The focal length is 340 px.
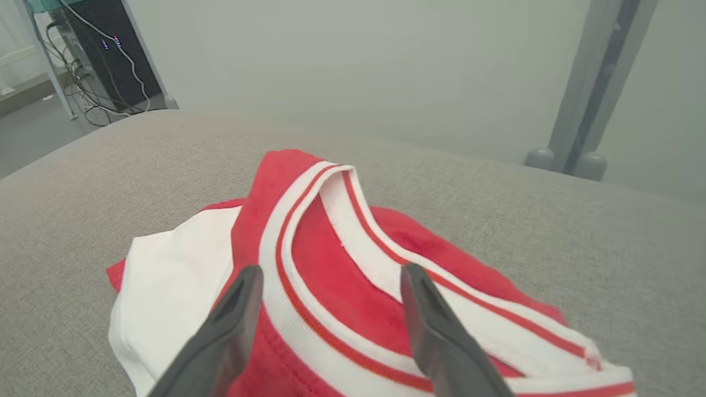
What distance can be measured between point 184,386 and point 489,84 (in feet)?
1.961

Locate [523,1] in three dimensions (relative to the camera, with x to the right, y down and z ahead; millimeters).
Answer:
(220, -255, 490)

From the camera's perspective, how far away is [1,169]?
1.322 meters

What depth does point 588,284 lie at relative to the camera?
0.646 ft

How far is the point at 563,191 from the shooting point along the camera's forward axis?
11.30 inches

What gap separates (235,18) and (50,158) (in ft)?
1.502

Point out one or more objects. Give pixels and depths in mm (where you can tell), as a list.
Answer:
- collar band [328,299]
- dark cabinet [113,57]: 1523 mm

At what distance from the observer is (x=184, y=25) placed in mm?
808

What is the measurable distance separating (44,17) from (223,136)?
1675mm

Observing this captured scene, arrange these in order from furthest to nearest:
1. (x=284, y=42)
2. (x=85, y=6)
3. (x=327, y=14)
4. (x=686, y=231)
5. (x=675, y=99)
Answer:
(x=85, y=6) > (x=284, y=42) > (x=327, y=14) > (x=675, y=99) > (x=686, y=231)

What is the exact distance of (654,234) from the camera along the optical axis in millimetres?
235

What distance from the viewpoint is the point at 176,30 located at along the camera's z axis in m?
0.829

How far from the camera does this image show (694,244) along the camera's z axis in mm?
227

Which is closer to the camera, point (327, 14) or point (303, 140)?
point (303, 140)

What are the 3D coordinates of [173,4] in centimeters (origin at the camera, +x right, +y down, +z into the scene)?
(-40.5, -43.6, 78.6)

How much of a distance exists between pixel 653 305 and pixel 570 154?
440 millimetres

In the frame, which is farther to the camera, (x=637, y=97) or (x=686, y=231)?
(x=637, y=97)

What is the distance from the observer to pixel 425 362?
79mm
